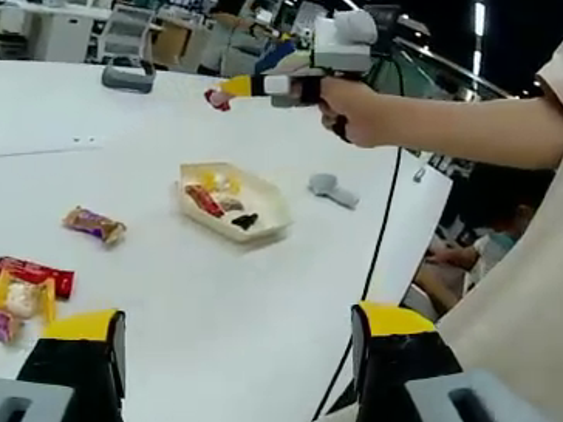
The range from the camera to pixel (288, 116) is 52 inches.
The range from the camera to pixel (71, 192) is 16 inches.
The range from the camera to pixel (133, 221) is 17 inches.
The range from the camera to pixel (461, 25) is 172 inches.
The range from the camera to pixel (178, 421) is 9 inches.
